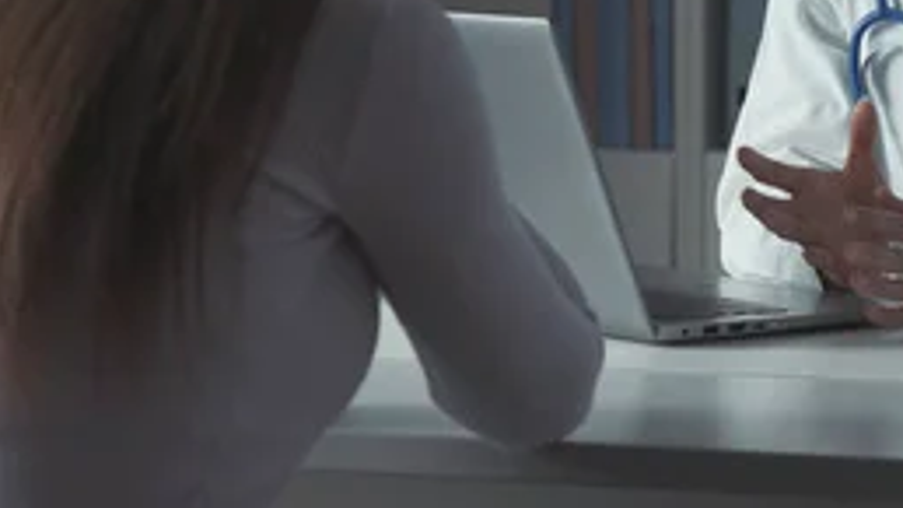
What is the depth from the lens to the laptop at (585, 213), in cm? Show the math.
Edges: (448, 12), (798, 332)
True span across the view ≈ 33.4 cm
Span in pixels = √((798 − 448)² + (332 − 12)²) = 474 px
Focal length ≈ 3080 px
Distance = focal length × true span / span in pixels = 3080 × 33.4 / 474 = 217.0 cm
